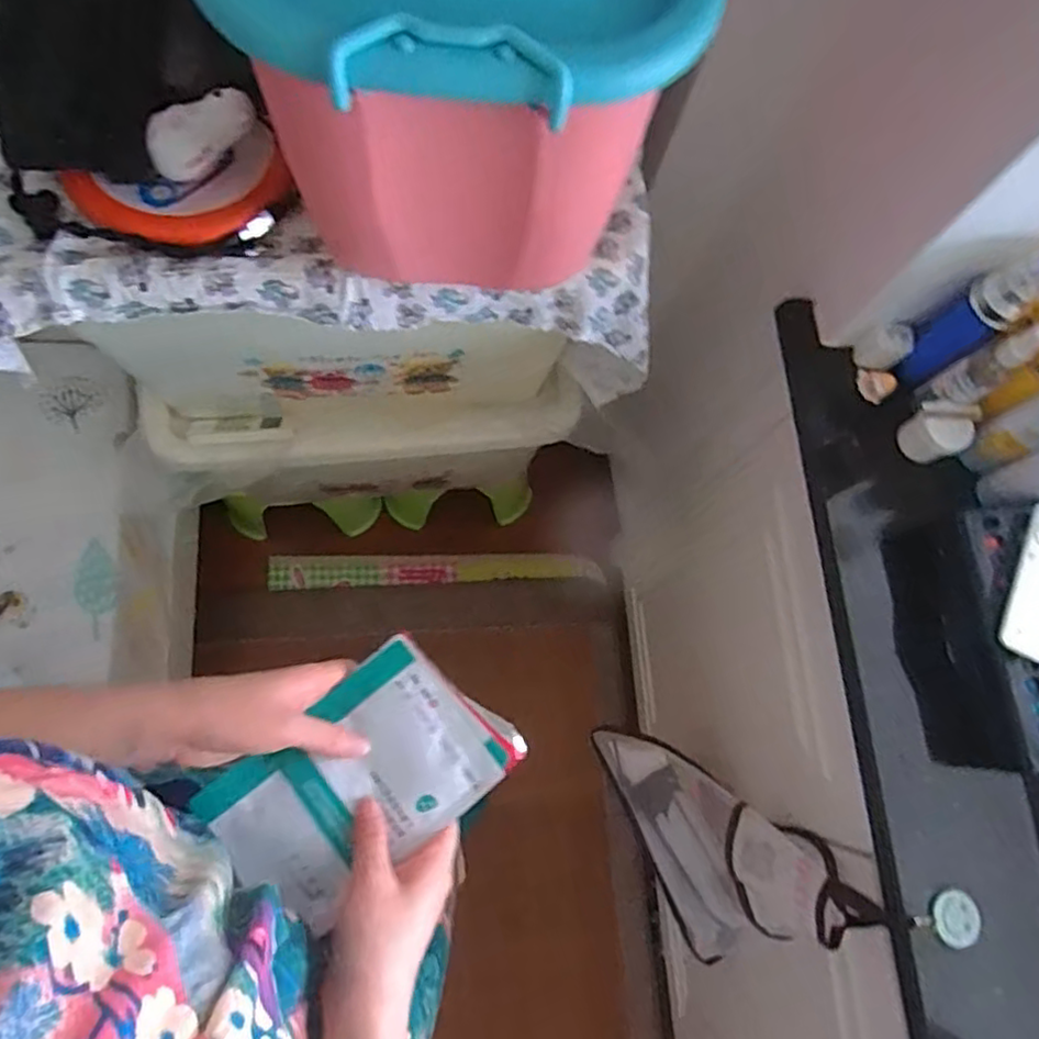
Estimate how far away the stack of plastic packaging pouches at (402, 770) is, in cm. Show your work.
Edges: (239, 878), (462, 691)
Real size ≈ 19.4 cm
Size in the image = √((462 - 239)² + (878 - 691)²) = 291 px
Focal length ≈ 700 px
Depth = focal length · real size / size in the image = 700 · 19.4 / 291 = 46.7 cm
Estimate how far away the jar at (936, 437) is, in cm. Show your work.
Edges: (895, 438), (977, 411)
Real size ≈ 8.2 cm
Size in the image = √((977 - 895)² + (438 - 411)²) = 86 px
Depth = focal length · real size / size in the image = 700 · 8.2 / 86 = 66.7 cm
